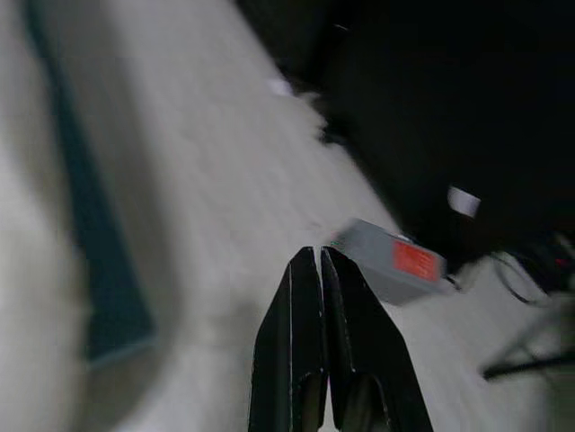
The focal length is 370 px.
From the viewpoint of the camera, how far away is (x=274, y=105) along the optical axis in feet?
2.833

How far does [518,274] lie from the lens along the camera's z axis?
93.3cm

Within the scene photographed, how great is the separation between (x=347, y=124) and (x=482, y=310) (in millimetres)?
529

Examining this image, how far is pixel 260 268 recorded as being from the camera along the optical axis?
642 mm

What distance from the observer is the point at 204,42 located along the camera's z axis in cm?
88.6

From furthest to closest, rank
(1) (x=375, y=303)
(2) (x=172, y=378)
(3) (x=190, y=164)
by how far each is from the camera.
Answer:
1. (3) (x=190, y=164)
2. (2) (x=172, y=378)
3. (1) (x=375, y=303)

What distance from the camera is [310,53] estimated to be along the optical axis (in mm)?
815

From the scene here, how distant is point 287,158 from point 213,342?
42.0 centimetres

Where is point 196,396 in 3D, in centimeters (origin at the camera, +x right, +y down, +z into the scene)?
(-12.6, 26.0, 50.4)

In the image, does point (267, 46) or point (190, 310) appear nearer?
point (190, 310)

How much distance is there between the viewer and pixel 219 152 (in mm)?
751

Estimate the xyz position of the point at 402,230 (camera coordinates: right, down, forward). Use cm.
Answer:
(25.9, 4.9, 81.2)

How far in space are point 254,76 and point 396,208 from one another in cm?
45.8

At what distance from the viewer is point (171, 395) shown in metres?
0.497

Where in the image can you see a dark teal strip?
(100, 261)

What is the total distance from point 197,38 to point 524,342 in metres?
1.059

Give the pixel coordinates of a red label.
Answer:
(415,259)

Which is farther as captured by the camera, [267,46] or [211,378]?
[267,46]

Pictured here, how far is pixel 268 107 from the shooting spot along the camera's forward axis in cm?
85.3
